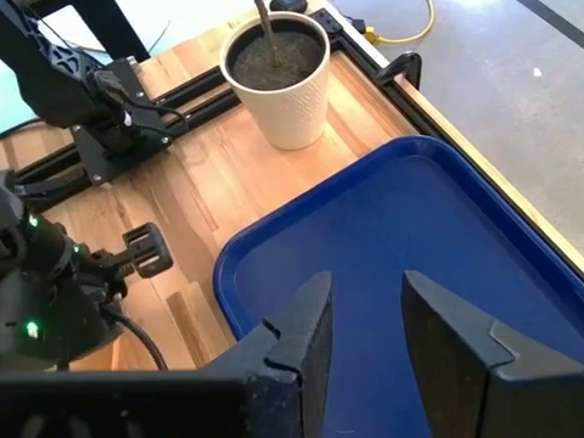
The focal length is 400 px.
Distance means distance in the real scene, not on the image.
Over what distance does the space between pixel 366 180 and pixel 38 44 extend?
0.39m

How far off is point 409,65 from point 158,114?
0.38 metres

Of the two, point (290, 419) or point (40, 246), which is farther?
point (40, 246)

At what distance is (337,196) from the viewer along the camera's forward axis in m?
0.53

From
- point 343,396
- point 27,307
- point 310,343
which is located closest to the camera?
point 310,343

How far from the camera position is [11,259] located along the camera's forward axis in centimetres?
28.8

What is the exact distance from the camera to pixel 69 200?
60.8cm

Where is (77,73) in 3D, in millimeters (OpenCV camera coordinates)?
(-237, -162, 464)

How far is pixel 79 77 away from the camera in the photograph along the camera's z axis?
0.46 meters

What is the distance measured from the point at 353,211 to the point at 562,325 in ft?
0.90

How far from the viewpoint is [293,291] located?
484mm

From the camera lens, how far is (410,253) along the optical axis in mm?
475

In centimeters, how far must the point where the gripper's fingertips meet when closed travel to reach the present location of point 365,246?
39.0

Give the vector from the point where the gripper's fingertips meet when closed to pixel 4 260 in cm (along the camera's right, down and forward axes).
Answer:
(-21.4, 0.9, 17.7)

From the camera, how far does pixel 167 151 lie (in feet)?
2.02

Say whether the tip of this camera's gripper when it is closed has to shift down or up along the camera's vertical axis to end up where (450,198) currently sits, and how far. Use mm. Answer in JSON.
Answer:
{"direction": "up", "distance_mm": 45}

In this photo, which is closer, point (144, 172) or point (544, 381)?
point (544, 381)

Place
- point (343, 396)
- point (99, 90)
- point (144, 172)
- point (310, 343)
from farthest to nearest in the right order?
point (144, 172), point (99, 90), point (343, 396), point (310, 343)

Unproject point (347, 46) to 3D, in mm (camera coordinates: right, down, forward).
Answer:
(90, -277, 629)

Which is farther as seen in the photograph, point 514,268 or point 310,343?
point 514,268

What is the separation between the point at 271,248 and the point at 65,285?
0.778 feet

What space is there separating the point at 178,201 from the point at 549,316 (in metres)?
0.49

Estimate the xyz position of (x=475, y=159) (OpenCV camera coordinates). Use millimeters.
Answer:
(241, -78, 497)

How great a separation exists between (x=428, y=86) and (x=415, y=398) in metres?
1.58

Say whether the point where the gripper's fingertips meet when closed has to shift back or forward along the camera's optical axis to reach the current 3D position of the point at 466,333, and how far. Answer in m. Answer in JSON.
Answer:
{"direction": "back", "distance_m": 0.040}

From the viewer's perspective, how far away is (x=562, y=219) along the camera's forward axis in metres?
1.33

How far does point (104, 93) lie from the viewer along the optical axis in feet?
1.63
